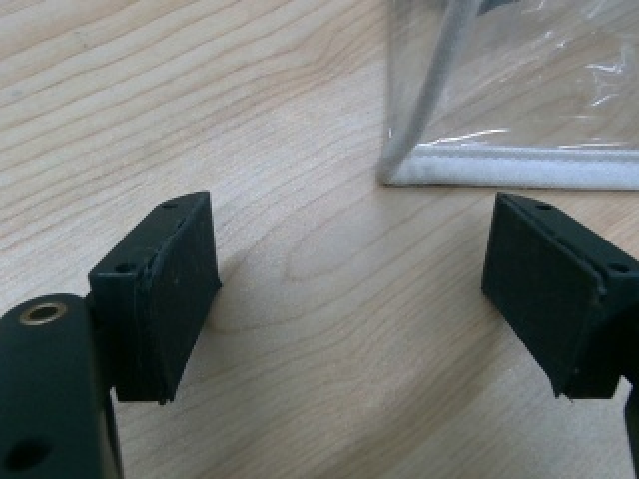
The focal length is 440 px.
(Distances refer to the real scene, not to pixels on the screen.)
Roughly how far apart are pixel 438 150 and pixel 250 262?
58 mm

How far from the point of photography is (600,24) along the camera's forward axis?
0.145 metres

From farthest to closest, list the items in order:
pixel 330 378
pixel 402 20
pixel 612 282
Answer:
pixel 402 20 → pixel 330 378 → pixel 612 282

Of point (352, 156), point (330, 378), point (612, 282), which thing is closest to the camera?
point (612, 282)

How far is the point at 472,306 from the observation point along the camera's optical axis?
0.339 ft

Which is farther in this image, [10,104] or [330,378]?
[10,104]

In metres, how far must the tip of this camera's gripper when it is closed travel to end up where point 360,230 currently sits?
0.006

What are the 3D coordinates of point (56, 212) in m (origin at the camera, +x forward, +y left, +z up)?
(0.113, 0.068, 0.007)

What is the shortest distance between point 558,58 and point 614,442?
113 millimetres

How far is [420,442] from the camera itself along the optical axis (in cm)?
9.1

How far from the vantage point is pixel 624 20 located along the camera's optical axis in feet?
0.479

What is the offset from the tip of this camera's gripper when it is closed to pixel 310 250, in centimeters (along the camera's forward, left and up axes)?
(0.2, 0.9, -0.7)

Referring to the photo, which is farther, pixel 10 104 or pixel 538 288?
pixel 10 104

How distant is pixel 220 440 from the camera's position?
91 mm

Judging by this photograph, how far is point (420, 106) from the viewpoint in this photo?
9.2 centimetres

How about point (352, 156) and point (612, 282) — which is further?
point (352, 156)

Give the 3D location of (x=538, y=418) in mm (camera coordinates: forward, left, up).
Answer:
(92, -47, -39)

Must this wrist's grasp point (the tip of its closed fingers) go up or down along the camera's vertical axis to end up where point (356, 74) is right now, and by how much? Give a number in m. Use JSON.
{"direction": "up", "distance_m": 0.046}

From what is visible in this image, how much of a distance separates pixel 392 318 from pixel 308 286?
0.070 ft

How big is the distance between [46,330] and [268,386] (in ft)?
0.156

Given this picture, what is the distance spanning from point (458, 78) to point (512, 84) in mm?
17

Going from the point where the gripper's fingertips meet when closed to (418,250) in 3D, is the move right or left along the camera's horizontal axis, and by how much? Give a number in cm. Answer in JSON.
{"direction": "right", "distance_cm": 1.8}

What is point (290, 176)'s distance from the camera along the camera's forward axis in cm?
11.8

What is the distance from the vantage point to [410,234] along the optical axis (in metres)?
0.111

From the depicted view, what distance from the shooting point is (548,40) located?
0.141 metres

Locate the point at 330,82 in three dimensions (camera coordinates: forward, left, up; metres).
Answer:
(0.133, -0.003, 0.048)
